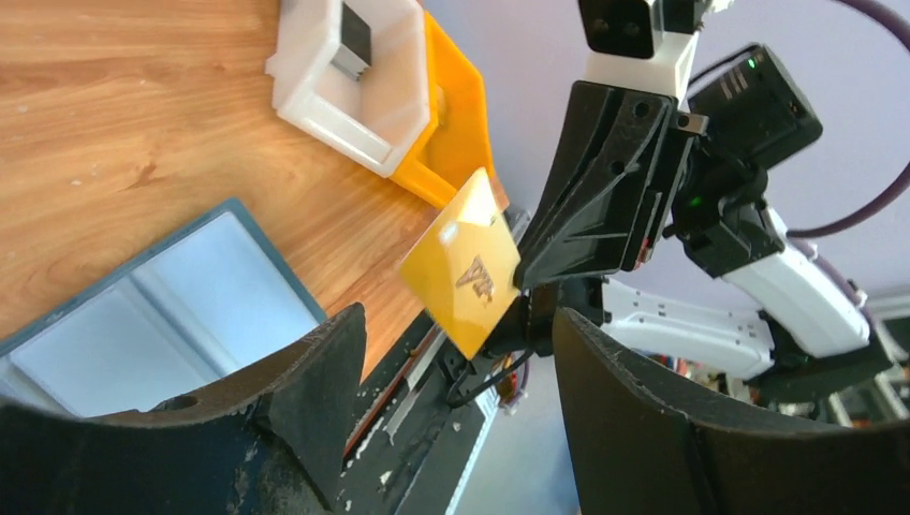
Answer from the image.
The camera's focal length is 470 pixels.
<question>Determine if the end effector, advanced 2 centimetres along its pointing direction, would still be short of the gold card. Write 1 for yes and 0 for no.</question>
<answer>1</answer>
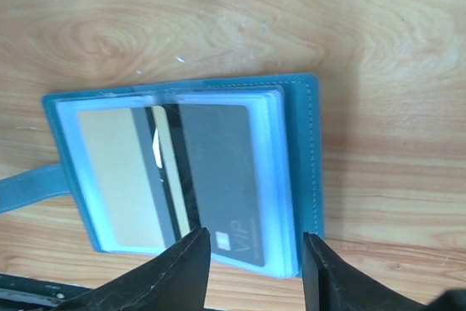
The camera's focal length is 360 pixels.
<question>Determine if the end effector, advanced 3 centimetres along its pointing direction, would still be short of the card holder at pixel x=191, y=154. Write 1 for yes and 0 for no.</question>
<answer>1</answer>
